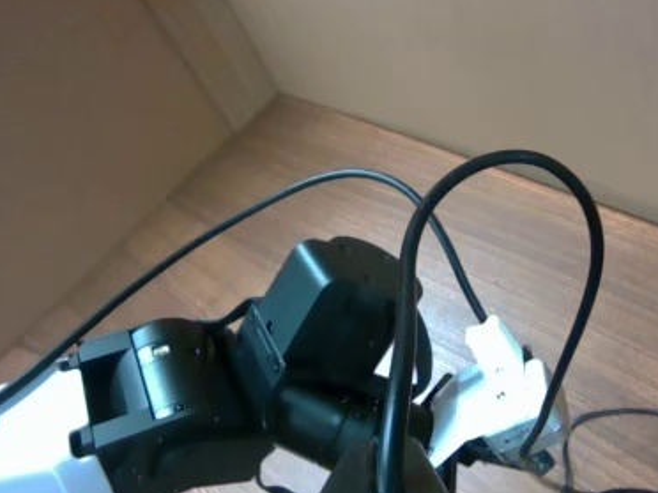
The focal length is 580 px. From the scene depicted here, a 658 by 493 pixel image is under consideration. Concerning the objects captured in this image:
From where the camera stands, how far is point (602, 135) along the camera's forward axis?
55.3 centimetres

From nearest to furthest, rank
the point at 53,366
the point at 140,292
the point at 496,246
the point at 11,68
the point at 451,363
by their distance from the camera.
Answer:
the point at 53,366, the point at 451,363, the point at 496,246, the point at 11,68, the point at 140,292

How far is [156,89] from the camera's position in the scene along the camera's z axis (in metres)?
0.901

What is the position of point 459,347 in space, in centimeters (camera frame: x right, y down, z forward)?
(13.9, 10.7, 59.6)

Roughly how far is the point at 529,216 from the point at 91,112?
62.2 cm

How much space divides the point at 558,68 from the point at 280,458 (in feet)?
1.589

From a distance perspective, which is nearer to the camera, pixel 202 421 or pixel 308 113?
pixel 202 421

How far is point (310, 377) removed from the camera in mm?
276

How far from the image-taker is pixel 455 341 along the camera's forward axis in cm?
60.1

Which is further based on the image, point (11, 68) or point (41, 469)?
point (11, 68)

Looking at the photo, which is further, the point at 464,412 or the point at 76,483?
the point at 464,412

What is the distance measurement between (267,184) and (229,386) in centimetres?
64.6

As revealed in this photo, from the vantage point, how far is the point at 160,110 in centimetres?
91.8

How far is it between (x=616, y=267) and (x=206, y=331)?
1.488 feet

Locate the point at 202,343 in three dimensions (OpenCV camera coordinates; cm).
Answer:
(-6.0, 4.7, 28.6)

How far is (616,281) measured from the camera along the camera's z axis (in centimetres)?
56.2

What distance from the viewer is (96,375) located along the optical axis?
0.883 feet

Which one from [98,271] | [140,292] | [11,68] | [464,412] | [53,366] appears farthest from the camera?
[98,271]

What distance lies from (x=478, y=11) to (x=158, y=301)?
572 mm

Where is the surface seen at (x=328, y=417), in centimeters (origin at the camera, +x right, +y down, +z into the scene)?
(0.0, 8.0, 26.8)

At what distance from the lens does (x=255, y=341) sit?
290 mm

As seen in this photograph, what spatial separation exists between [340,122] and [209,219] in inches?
10.04

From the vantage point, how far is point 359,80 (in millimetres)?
819
